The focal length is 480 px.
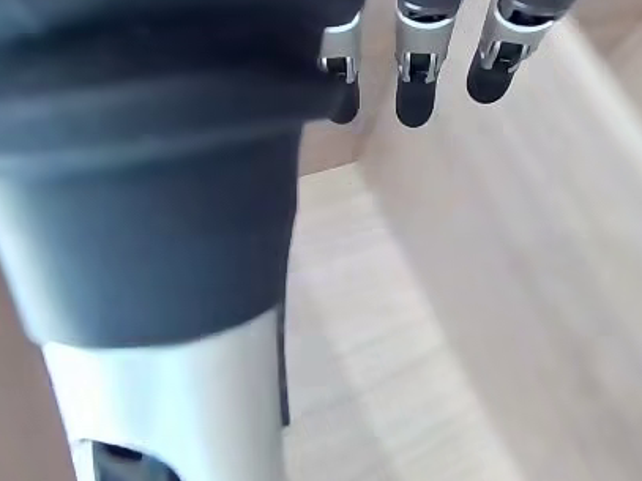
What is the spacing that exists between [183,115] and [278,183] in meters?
0.017

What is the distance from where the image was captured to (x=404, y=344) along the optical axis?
50.7 centimetres

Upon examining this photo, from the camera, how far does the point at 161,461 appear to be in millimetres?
72

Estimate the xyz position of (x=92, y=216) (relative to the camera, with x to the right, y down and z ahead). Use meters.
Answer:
(-0.029, -0.003, 0.061)

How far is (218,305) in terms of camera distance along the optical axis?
0.222ft

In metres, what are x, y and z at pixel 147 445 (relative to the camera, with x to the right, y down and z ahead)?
(-0.025, 0.030, 0.071)

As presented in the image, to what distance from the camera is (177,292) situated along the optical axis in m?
0.066

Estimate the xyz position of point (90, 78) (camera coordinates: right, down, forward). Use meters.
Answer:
(-0.025, -0.018, 0.052)

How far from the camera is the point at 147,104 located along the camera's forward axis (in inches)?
2.12

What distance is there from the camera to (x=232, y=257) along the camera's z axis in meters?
0.067

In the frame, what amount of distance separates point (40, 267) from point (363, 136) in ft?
1.560

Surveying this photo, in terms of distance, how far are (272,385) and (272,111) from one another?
0.044 metres

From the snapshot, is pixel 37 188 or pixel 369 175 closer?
pixel 37 188

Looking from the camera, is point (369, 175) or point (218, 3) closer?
point (218, 3)

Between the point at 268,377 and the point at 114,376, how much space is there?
23mm

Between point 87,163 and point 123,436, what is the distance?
40mm

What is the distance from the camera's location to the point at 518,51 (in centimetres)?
14.7

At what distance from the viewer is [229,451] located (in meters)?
0.073

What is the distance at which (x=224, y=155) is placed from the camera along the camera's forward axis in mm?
61
